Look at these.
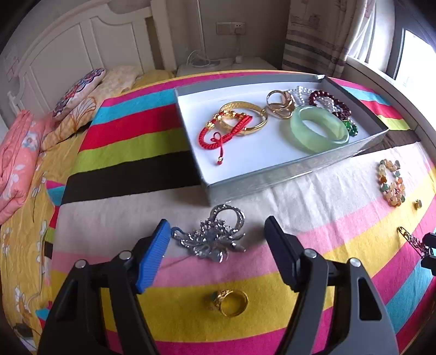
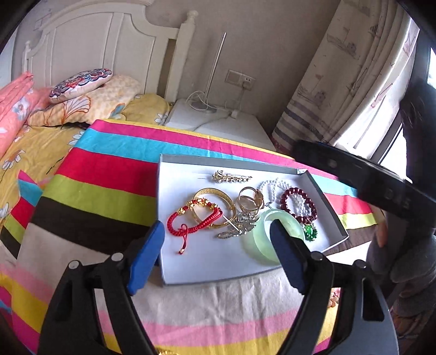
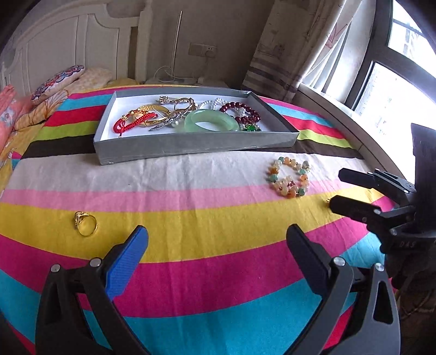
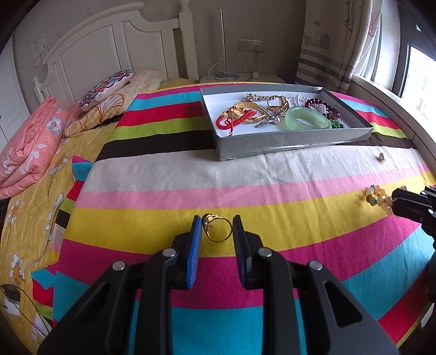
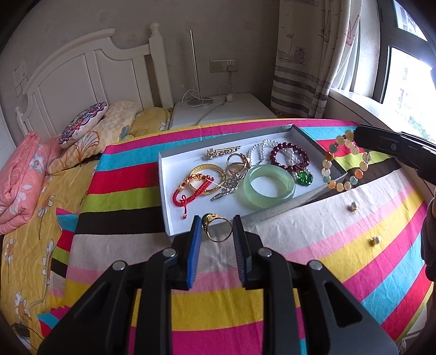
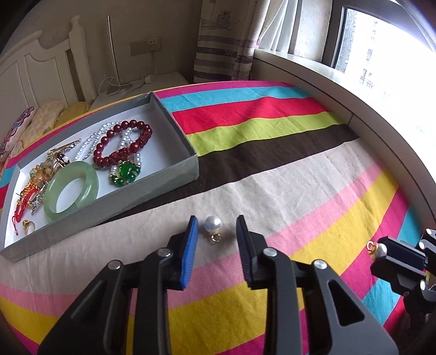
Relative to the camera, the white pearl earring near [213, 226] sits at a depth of 12 centimeters.
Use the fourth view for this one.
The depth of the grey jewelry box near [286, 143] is 19 centimeters.
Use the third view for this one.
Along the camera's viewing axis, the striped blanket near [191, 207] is 15 centimeters out.
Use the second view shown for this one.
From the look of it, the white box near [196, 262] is 16 centimeters from the camera.
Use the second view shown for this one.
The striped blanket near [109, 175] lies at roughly 21 centimeters from the camera.
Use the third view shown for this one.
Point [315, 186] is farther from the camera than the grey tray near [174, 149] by 3 centimeters.
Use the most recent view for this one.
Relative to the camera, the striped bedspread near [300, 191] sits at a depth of 16 centimeters.
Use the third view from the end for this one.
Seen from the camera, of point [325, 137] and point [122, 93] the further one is point [122, 93].
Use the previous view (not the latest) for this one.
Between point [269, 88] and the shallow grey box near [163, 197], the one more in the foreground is the shallow grey box near [163, 197].
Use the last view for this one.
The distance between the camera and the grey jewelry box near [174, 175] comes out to 13 centimeters.
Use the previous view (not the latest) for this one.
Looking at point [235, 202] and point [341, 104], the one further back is point [341, 104].
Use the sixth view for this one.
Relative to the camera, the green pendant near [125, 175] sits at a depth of 15 centimeters.
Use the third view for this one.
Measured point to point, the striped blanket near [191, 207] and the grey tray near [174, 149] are 7 centimeters apart.
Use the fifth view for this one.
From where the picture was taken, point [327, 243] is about 18 centimeters away.
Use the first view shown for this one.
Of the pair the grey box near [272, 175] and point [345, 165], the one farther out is point [345, 165].
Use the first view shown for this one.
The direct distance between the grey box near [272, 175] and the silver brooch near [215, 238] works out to 6 centimeters.
